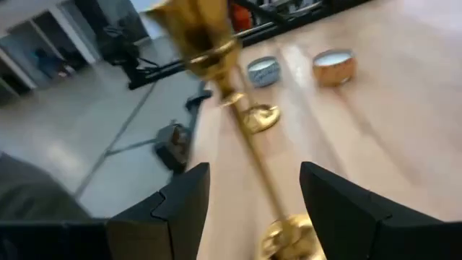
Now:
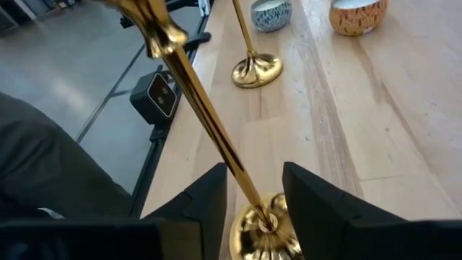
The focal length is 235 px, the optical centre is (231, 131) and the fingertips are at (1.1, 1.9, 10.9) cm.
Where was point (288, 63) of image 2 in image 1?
[283, 110]
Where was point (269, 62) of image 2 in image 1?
[269, 110]
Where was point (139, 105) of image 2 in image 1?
[161, 153]
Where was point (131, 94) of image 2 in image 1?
[155, 144]
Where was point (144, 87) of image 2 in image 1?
[164, 138]
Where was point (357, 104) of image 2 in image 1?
[348, 139]
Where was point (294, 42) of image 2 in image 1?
[285, 93]
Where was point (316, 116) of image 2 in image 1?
[314, 151]
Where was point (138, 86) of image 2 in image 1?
[158, 137]
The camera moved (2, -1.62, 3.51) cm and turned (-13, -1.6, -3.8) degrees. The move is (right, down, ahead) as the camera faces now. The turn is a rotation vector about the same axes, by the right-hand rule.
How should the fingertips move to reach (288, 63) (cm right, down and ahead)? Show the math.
Same point in image 1: (283, 110)
Lens distortion: small
Corrected for the turn = (283, 110) rotated by (13, 1.6, 3.8) degrees = (296, 58)
Parallax in x = 296 − 288 = 8 px, too small to triangulate
Depth by eye ≈ 29.2 cm
Right of the camera = (x − centre x) × depth ÷ focal length = (288 − 231) × 29.2 ÷ 235 = 7.1 cm
Down from the camera = (y − centre y) × depth ÷ focal length = (63 − 131) × 29.2 ÷ 235 = -8.4 cm
From the fingertips = (right, down, depth) − fingertips = (7.1, -8.4, 29.2) − (1.1, 1.9, 10.9) = (6.0, -10.3, 18.3) cm
Between the fingers? no
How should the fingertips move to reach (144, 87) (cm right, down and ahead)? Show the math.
Same point in image 1: (164, 138)
Lens distortion: small
Corrected for the turn = (164, 138) rotated by (13, 1.6, 3.8) degrees = (171, 80)
Parallax in x = 171 − 144 = 27 px
Pixels from centre = 171 − 231 = -60 px
Depth = (focal length × move right − pixels from centre × move ahead) ÷ parallax = (235 × 2 − (-60) × 3.51) ÷ 27 = (470 − (-210.6)) ÷ 27 = 680.6 ÷ 27 = 25.2 cm
Right of the camera = (x − centre x) × depth ÷ focal length = (144 − 231) × 25.2 ÷ 235 = -9.3 cm
Down from the camera = (y − centre y) × depth ÷ focal length = (87 − 131) × 25.2 ÷ 235 = -4.7 cm
From the fingertips = (right, down, depth) − fingertips = (-9.3, -4.7, 25.2) − (1.1, 1.9, 10.9) = (-10.4, -6.6, 14.3) cm
Between the fingers? no
